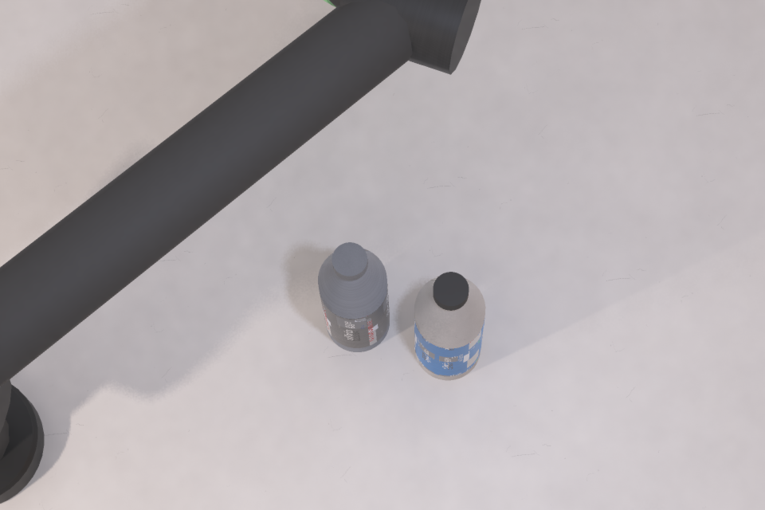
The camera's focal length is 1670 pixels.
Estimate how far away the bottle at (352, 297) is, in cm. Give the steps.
True span ≈ 5.8 cm
Edge pixels: (321, 300), (387, 294)
Span in the image = √((387 − 321)² + (300 − 294)²) = 66 px
Depth = focal length × true span / span in the image = 1670 × 5.8 / 66 = 146.8 cm
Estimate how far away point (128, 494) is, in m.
1.530
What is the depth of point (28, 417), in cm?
151.9
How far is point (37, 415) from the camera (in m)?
1.537
